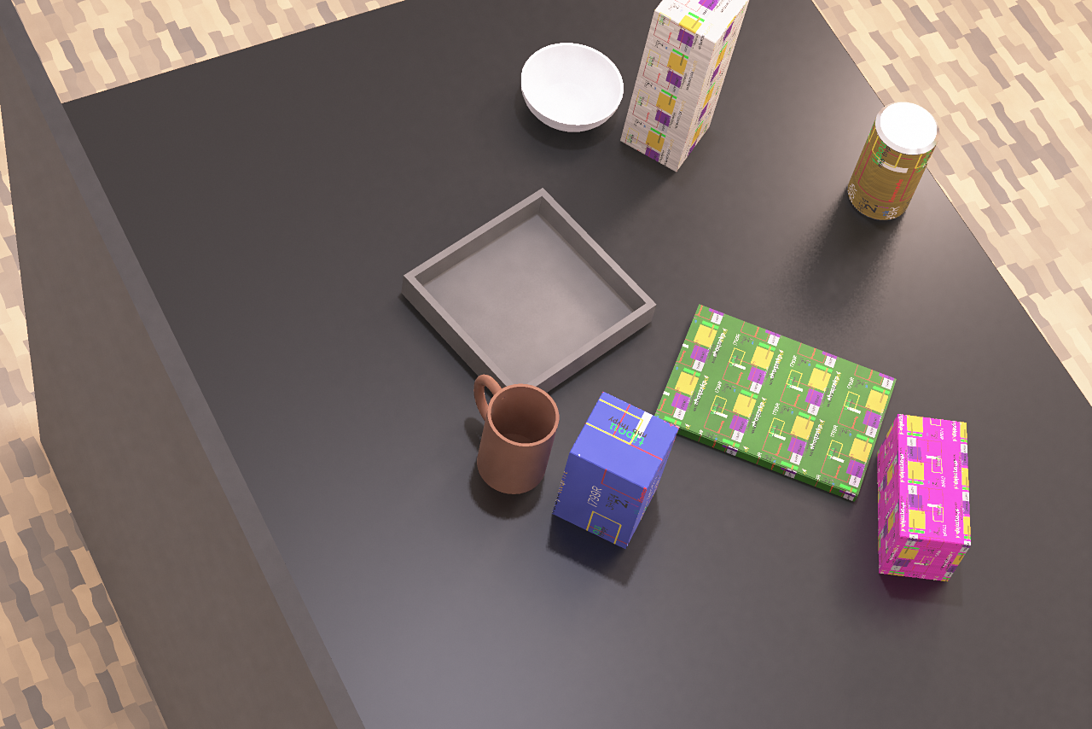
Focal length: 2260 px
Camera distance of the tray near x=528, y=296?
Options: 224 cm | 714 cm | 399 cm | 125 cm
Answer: 224 cm
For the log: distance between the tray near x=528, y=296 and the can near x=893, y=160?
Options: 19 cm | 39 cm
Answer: 39 cm
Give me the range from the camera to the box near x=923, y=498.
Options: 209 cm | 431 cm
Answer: 209 cm
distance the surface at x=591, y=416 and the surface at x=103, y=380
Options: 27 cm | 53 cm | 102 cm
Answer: 53 cm
